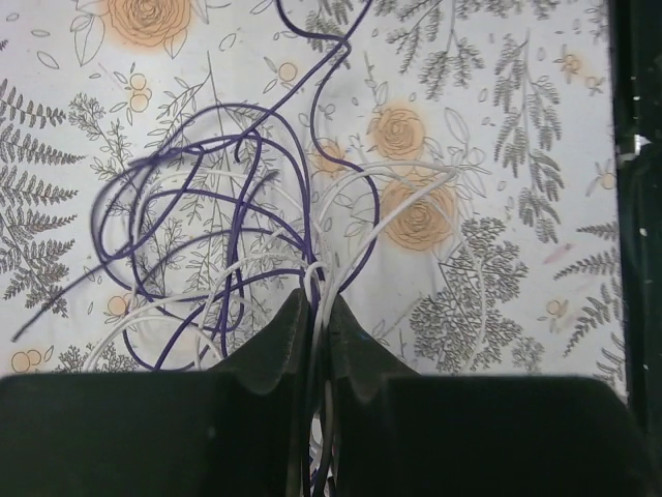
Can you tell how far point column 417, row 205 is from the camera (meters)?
0.21 meters.
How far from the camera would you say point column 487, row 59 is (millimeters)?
208 millimeters.
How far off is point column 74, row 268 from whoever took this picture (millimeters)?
209 millimeters.
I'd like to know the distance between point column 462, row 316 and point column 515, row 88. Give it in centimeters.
12 centimeters.
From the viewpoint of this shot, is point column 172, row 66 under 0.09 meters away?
Nope.
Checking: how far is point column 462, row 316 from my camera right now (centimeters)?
22 centimeters.
